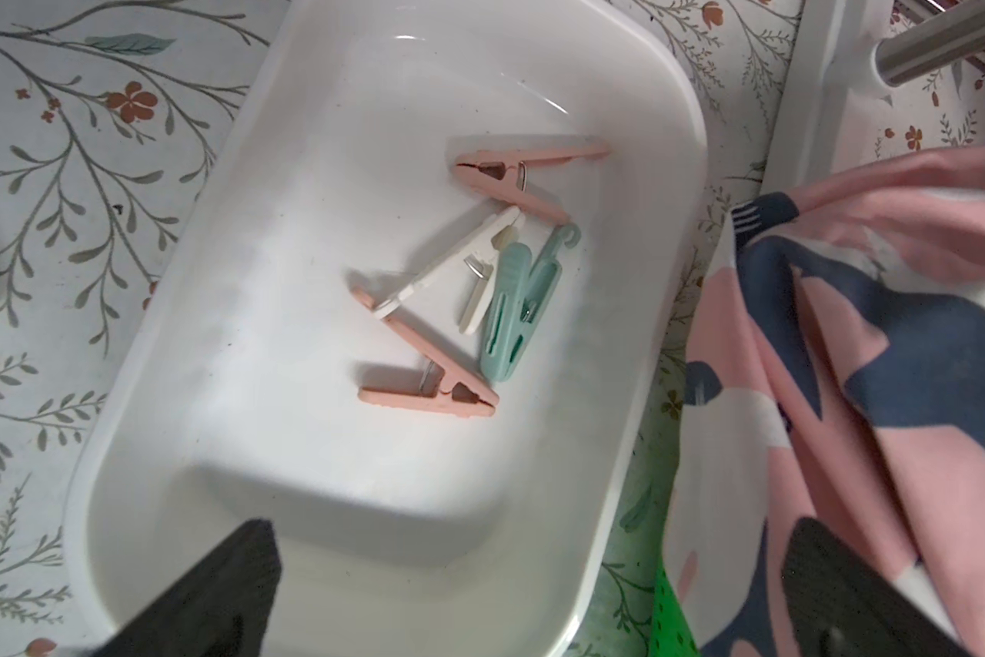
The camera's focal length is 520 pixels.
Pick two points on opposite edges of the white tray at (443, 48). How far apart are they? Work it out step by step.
True size ≈ 16.0 cm
Edges: (185, 232), (633, 437)
Size in pixels = sqrt((633 - 185)^2 + (437 - 232)^2) = 493 px
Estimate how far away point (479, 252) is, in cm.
23.3
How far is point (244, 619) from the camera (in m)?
0.09
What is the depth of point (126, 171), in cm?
20.0
